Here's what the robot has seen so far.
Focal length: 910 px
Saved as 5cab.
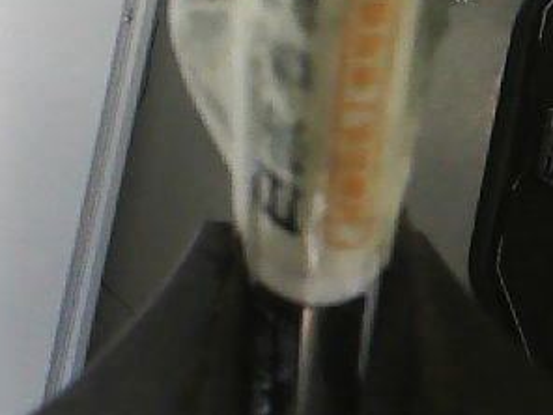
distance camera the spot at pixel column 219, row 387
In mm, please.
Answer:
91
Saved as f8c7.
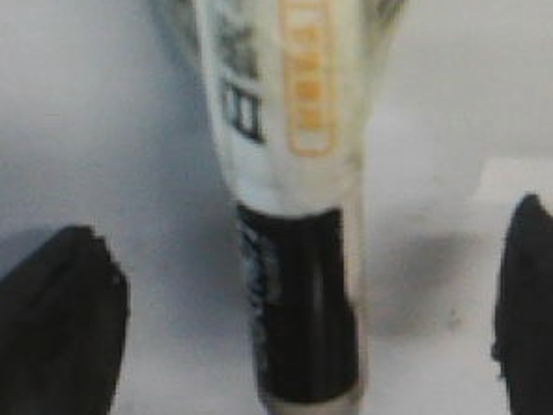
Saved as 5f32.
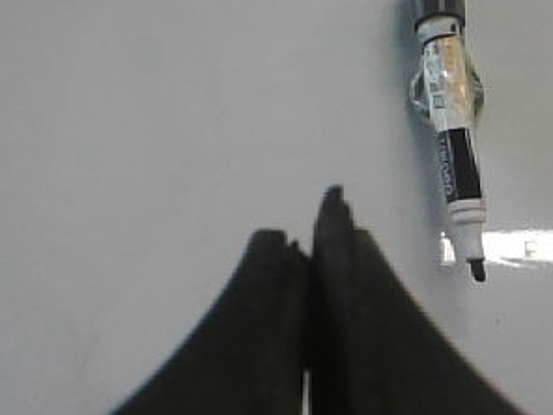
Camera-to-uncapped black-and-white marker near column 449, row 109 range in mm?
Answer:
358
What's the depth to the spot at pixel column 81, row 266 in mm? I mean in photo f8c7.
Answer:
119
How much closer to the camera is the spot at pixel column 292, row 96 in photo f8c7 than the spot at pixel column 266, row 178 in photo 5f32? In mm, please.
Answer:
299
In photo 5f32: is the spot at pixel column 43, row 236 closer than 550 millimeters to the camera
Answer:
Yes
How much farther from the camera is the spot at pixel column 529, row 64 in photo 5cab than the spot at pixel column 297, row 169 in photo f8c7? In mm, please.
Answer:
836
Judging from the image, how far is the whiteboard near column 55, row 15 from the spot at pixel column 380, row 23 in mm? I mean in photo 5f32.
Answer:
145
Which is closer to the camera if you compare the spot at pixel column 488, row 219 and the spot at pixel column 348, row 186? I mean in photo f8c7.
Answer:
spot at pixel column 348, row 186
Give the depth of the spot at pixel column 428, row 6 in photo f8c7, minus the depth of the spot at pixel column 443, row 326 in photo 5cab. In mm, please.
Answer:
22
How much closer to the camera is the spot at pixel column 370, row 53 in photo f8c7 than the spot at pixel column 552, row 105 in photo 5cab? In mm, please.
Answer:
772
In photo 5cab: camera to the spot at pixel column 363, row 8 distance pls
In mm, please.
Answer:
73
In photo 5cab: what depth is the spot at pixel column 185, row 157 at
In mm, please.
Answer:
1060
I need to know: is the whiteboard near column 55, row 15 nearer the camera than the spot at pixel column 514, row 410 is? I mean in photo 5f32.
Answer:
No
